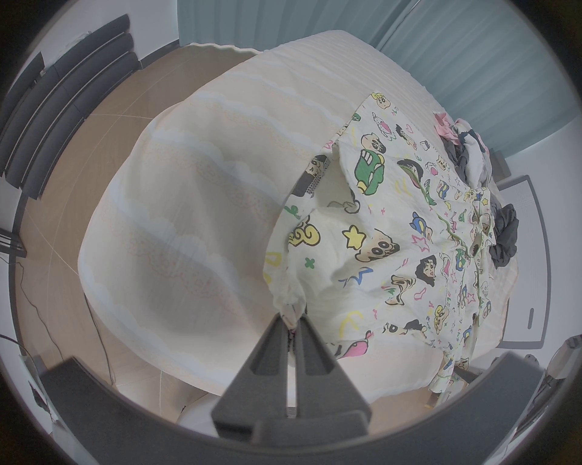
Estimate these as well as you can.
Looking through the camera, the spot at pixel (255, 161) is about 14 centimetres away.
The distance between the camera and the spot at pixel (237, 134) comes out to 14 centimetres.
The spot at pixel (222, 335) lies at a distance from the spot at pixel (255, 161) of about 15 centimetres.
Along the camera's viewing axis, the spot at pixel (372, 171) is 13 centimetres out.
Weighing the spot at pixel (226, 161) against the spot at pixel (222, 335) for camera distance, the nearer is the spot at pixel (222, 335).
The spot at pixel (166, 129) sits 12 centimetres from the camera.
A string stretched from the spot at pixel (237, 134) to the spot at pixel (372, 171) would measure 14 centimetres.
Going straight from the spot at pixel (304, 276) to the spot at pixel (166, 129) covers 20 centimetres.
